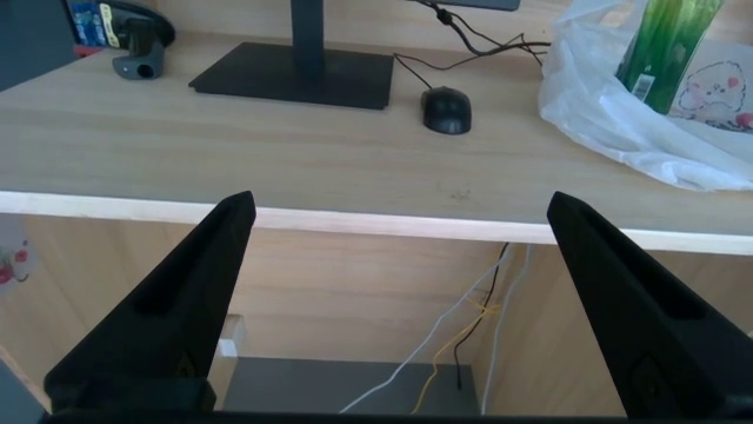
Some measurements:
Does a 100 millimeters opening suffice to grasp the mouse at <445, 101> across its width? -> Yep.
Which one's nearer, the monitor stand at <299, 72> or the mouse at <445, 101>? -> The mouse.
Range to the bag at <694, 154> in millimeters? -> Roughly 315 millimeters.
